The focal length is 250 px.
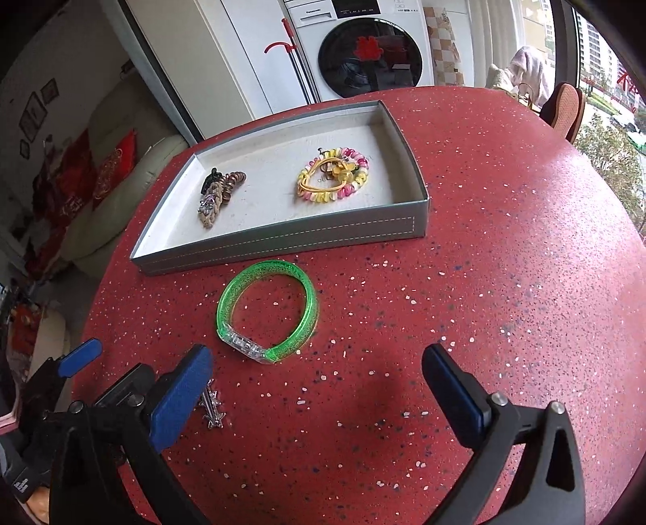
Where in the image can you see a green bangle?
(267,311)

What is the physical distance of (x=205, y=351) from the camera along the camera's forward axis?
0.105m

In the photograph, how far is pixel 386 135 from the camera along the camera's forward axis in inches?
9.95

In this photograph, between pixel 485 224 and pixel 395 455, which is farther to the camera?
pixel 485 224

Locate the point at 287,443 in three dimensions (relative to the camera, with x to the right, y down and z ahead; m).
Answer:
(-0.017, 0.100, 0.123)

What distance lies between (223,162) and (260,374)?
32.4cm

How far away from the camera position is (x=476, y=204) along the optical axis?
0.174 meters

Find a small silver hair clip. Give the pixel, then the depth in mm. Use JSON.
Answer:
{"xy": [212, 408], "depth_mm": 140}

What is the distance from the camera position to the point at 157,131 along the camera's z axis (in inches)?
38.92

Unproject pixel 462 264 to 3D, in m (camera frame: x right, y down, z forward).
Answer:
(0.102, -0.008, 0.151)

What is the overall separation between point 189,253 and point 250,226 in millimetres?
62

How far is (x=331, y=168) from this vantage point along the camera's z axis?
8.81 inches

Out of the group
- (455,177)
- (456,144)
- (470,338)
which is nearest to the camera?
(470,338)

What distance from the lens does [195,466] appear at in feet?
0.404

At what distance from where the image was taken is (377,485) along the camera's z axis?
0.097 meters

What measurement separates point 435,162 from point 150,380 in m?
0.310

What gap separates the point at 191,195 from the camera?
0.313 metres

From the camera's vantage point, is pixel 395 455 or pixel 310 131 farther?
pixel 310 131

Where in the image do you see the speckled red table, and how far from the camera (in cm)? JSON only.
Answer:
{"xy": [505, 263], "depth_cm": 14.1}

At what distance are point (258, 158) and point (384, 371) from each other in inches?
11.79
